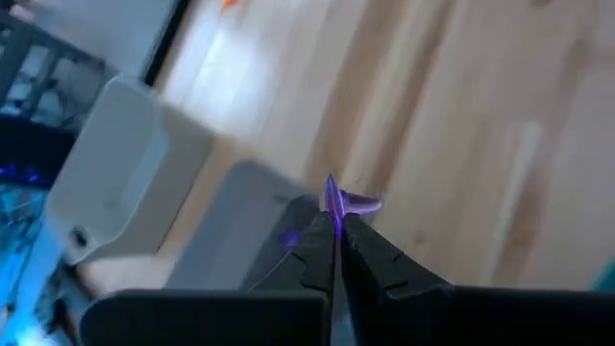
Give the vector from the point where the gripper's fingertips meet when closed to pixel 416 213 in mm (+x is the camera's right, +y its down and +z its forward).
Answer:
(72, 10, 130)

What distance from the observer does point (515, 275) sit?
0.199 m

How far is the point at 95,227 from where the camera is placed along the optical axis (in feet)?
1.293

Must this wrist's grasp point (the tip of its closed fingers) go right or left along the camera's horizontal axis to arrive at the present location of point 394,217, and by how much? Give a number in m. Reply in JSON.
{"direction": "right", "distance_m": 0.057}

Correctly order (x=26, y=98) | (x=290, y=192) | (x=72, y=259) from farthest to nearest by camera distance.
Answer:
(x=26, y=98)
(x=72, y=259)
(x=290, y=192)

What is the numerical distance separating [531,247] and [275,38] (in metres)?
0.327

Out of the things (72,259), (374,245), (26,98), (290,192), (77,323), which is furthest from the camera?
(26,98)

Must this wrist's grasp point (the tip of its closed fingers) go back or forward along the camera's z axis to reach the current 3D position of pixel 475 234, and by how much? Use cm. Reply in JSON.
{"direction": "forward", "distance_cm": 10.7}

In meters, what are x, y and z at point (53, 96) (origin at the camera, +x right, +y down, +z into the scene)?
(-2.294, -0.708, 2.756)

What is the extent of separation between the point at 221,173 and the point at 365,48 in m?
0.204

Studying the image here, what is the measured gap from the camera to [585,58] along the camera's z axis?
21.1cm

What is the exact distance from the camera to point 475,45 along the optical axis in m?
0.250

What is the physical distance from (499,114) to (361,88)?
11.7 centimetres

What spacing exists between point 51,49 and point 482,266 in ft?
11.596

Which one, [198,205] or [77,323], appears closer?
[198,205]

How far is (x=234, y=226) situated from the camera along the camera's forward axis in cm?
25.1

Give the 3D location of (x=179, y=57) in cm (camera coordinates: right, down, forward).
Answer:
(-19.6, -17.9, 46.6)

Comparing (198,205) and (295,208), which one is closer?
(295,208)

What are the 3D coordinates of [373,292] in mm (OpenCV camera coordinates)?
(13, 25, 65)

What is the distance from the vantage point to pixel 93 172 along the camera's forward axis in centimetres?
40.7

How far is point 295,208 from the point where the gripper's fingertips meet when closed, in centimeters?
16.3

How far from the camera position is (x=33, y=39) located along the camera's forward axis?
8.082 feet

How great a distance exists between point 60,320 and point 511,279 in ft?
1.747

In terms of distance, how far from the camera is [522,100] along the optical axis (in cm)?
22.3

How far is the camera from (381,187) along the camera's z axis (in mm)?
259

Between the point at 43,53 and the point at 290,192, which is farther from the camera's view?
the point at 43,53

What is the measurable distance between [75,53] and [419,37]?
135.75 inches
